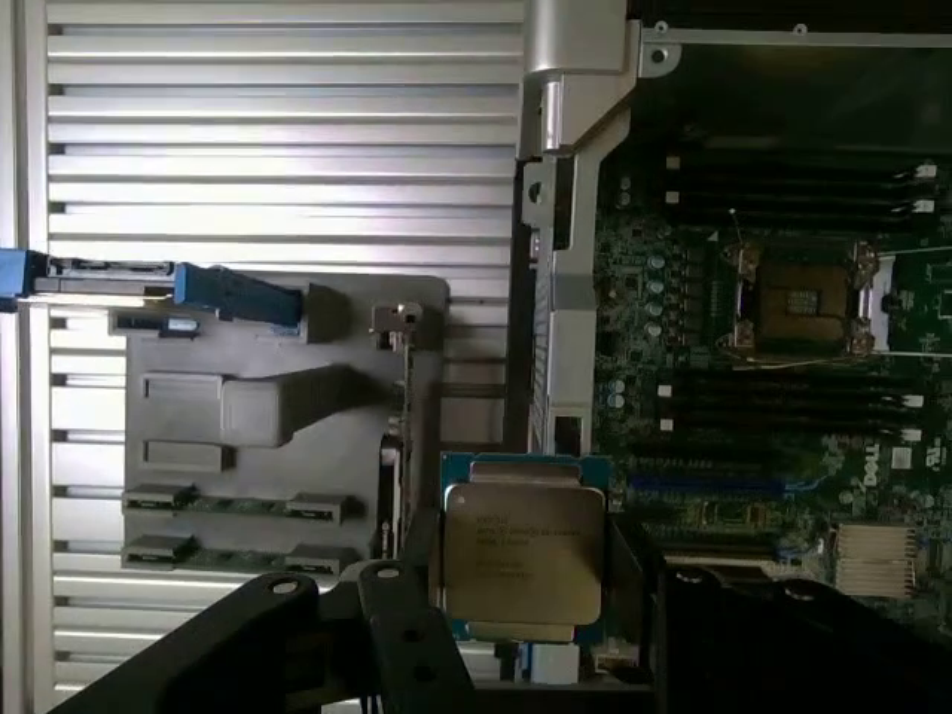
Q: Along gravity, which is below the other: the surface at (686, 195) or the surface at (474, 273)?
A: surface at (474, 273)
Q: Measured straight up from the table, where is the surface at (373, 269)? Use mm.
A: 0
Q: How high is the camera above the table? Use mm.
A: 391
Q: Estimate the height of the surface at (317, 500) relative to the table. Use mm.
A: 23
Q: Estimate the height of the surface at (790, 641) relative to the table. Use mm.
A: 301
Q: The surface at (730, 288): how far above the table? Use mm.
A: 18
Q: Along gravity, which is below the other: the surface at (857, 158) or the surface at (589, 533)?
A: surface at (857, 158)
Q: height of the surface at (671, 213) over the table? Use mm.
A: 20
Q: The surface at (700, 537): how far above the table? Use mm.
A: 18
